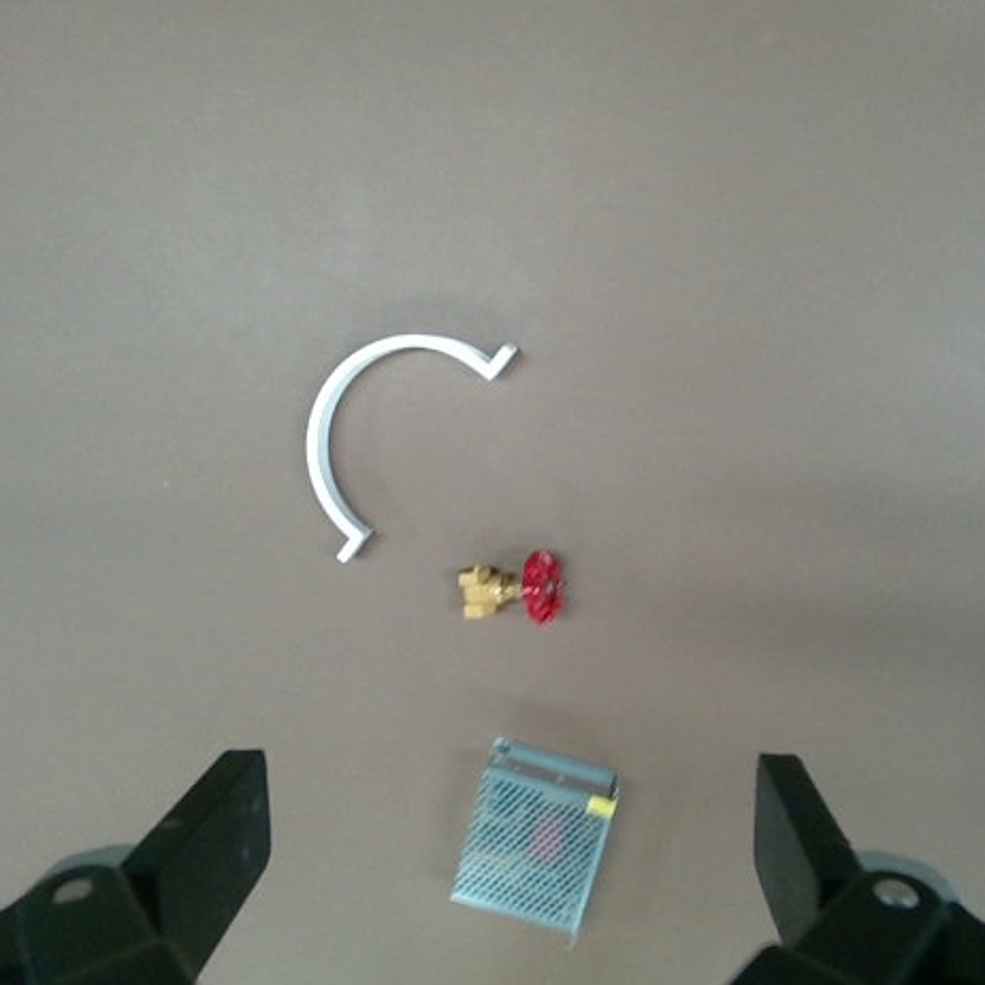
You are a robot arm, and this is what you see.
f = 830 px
[request] In the direction the gripper is pointing, how far off is the red valve?
(A) 20.6 cm (B) 41.4 cm (C) 10.3 cm
[reply] B
